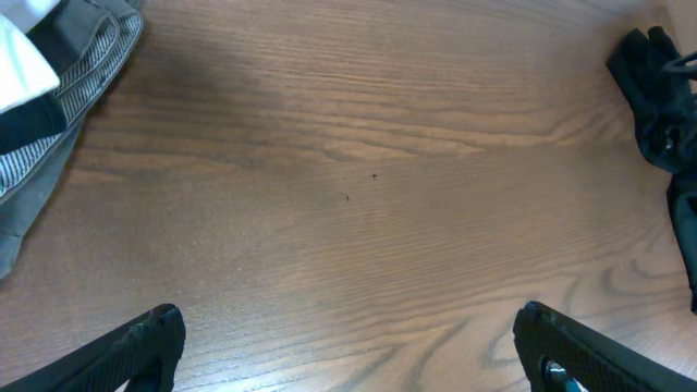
Q1. Looking at the photo, should the gripper move up or down to decrease its distance from the white garment at x=27, y=75? Return JSON.
A1. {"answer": "up"}

Q2. Name the horizontal side of the dark fabric at x=33, y=121, as seen in the picture, where the gripper is. Return JSON.
A2. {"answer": "right"}

Q3. Would moving right or moving left take the gripper away from the white garment at x=27, y=75? Return JSON.
A3. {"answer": "right"}

